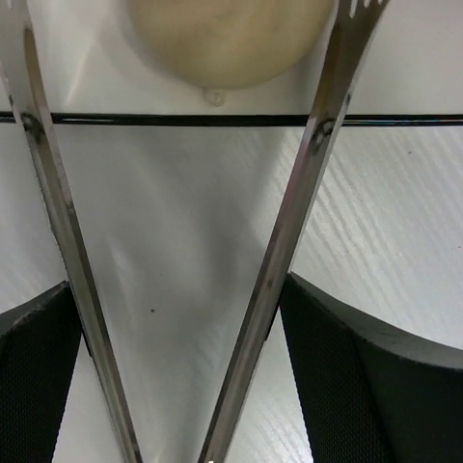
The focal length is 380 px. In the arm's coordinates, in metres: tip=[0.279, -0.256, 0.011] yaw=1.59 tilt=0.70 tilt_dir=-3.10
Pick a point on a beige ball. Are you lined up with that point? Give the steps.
Beige ball: pixel (223, 40)
Where the gripper would land if it went straight down: (179, 278)
Offset right in the picture: about 0.013 m
Offset up in the picture: about 0.078 m
Picture right, in the arm's axes = (cos(yaw), sin(yaw)) = (cos(1.59), sin(1.59)) = (-0.019, 1.000)
Picture up, in the arm's axes = (-sin(yaw), cos(yaw)) = (-1.000, -0.019)
Move = offset right * picture right + offset up * picture up = 0.013 * (-0.019, 1.000) + 0.078 * (-1.000, -0.019) = (-0.078, 0.012) m
Target = tip + move = (0.279, -0.256) + (-0.078, 0.012) = (0.201, -0.244) m
Distance to move = sqrt((-0.078)^2 + 0.012^2) = 0.079 m
Lined up (within 0.02 m)? 0.079 >= 0.02, so no
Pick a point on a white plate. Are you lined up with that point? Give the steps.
White plate: pixel (91, 59)
Where the gripper would land if it went straight down: (179, 278)
Offset right in the picture: about -0.028 m
Offset up in the picture: about 0.081 m
Picture right, in the arm's axes = (cos(yaw), sin(yaw)) = (cos(1.59), sin(1.59)) = (-0.019, 1.000)
Picture up, in the arm's axes = (-sin(yaw), cos(yaw)) = (-1.000, -0.019)
Move = offset right * picture right + offset up * picture up = -0.028 * (-0.019, 1.000) + 0.081 * (-1.000, -0.019) = (-0.080, -0.030) m
Target = tip + move = (0.279, -0.256) + (-0.080, -0.030) = (0.199, -0.286) m
Distance to move = sqrt((-0.080)^2 + (-0.030)^2) = 0.085 m
Lined up (within 0.02 m)? 0.085 >= 0.02, so no
